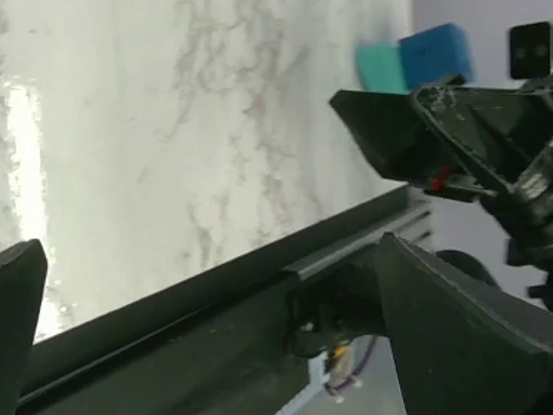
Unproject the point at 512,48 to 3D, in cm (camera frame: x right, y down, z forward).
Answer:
(17.1, -11.7, 43.9)

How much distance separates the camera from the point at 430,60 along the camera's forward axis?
24.76 inches

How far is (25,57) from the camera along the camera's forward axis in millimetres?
282

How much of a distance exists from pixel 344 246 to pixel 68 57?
388mm

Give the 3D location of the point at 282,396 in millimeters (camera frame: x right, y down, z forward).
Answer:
(4, 166, 524)

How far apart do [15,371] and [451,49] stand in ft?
1.924

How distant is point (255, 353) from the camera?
19.03 inches

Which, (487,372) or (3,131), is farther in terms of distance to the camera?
(3,131)

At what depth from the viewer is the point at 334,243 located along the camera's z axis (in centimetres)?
61.8

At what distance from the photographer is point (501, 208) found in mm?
415

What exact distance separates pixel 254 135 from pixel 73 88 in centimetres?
18.3

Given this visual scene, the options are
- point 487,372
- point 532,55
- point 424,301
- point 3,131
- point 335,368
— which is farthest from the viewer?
point 335,368

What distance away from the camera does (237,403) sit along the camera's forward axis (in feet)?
1.525

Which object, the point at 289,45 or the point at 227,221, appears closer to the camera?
the point at 227,221

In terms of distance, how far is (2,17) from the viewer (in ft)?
0.881

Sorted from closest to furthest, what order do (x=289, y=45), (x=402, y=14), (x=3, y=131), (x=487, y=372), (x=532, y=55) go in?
(x=487, y=372), (x=3, y=131), (x=532, y=55), (x=289, y=45), (x=402, y=14)

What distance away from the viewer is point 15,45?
27.6cm

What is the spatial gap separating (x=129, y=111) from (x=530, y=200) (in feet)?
0.891

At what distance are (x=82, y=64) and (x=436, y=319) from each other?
0.262 metres

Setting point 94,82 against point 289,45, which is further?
point 289,45

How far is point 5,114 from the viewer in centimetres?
27.5

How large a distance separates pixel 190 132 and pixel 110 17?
0.327 ft

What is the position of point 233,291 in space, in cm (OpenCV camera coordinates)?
(-3.5, 6.6, 46.6)
